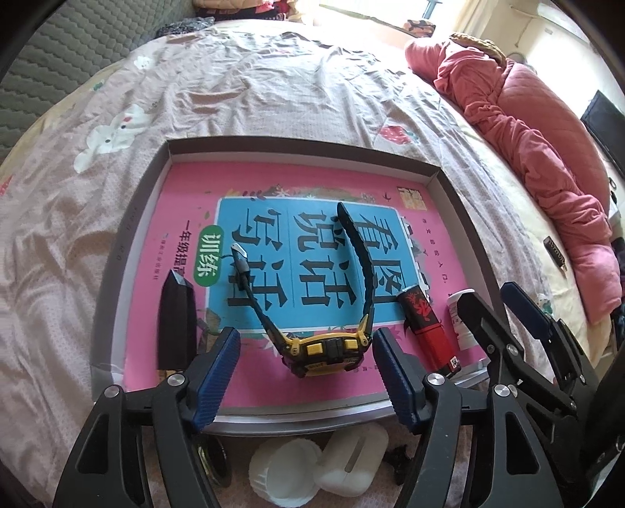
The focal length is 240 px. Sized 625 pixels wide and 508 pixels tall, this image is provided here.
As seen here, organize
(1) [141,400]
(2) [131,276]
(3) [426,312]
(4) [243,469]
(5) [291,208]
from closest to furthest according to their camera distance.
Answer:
(1) [141,400], (4) [243,469], (2) [131,276], (3) [426,312], (5) [291,208]

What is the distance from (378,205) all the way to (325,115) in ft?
0.582

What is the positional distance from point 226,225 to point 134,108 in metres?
0.303

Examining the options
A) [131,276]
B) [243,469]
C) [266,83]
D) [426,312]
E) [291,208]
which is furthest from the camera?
[266,83]

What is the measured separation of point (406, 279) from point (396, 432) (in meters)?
0.124

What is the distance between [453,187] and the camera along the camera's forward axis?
0.736 ft

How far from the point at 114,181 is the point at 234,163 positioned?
133mm

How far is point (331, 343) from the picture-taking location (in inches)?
4.37

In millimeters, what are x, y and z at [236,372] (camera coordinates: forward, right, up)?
(134, -44, -64)

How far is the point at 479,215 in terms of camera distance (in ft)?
0.906

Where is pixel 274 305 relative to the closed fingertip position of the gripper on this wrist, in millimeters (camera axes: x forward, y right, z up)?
(27, -22, 10)

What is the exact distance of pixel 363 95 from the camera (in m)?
0.369

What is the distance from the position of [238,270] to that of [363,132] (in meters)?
0.270

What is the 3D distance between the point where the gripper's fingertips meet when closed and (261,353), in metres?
0.037

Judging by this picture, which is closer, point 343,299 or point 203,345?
point 203,345

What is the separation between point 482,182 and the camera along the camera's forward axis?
32.4cm

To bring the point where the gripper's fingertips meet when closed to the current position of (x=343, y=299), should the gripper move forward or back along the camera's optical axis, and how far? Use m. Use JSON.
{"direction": "forward", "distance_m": 0.039}

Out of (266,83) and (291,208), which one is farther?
(266,83)

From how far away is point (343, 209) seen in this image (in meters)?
0.189

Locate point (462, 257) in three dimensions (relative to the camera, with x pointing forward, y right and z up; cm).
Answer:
(21.0, 15.7, 1.1)

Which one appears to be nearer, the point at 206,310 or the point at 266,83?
the point at 206,310

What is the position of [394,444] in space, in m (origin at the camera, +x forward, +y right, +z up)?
(0.134, 0.063, -0.129)

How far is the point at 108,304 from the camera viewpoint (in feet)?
0.372

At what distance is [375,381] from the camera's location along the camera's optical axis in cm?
14.6

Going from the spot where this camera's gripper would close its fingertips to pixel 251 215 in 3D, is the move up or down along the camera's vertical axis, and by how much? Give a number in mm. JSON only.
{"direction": "up", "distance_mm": 78}

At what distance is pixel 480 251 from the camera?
0.192m

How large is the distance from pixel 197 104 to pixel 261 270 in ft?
0.976
